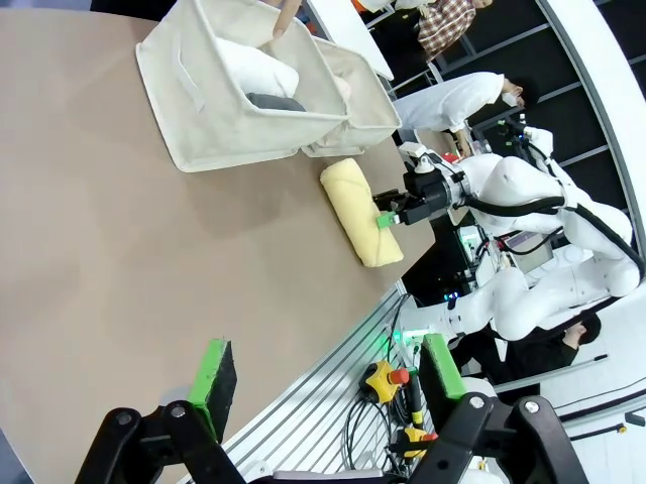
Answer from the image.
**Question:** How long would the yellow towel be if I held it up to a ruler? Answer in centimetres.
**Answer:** 21.7 centimeters

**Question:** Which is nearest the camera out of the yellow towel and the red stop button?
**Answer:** the yellow towel

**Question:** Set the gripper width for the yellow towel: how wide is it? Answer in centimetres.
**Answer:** 7.7 centimeters

